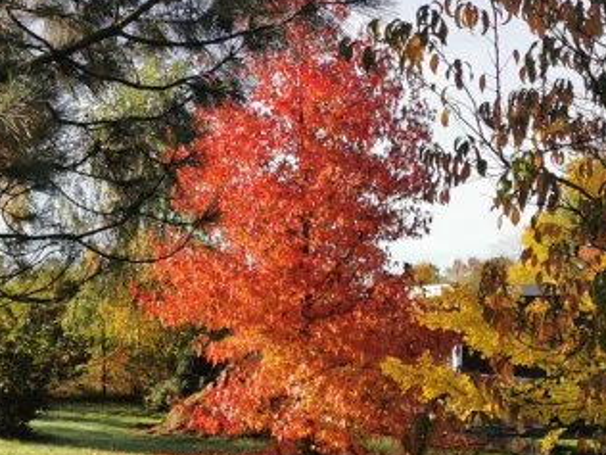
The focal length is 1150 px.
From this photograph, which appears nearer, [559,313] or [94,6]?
[559,313]

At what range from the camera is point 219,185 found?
13852 mm

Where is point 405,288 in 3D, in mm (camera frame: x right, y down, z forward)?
(1327, 811, 15419)

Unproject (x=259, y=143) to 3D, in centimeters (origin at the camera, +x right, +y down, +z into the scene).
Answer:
(-57, -109, 1498)

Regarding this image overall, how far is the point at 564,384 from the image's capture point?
24.3ft

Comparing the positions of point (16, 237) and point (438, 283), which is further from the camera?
point (438, 283)

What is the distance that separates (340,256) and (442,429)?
429 inches

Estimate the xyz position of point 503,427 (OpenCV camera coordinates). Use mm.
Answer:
(2866, 2890, 17064)

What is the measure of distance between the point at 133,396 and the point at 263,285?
13.7m

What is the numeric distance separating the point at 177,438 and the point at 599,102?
53.4 ft

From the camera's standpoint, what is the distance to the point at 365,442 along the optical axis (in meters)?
16.1

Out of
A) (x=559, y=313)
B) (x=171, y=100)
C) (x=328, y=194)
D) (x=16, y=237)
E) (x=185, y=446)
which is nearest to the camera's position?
(x=559, y=313)

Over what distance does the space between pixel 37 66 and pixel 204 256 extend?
9.89 meters

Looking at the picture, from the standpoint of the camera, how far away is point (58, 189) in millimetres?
5445

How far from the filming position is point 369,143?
15221 mm

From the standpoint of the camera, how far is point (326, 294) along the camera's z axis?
15.1 meters

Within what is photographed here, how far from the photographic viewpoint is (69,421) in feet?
72.3

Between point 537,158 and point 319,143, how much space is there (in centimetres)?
1137

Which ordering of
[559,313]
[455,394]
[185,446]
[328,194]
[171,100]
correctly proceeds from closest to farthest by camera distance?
[559,313] < [171,100] < [455,394] < [328,194] < [185,446]

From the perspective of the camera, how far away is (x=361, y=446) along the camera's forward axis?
15.4m

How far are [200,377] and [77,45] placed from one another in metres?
18.8

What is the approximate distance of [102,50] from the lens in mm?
5402

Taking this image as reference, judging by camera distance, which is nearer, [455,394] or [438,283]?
[455,394]
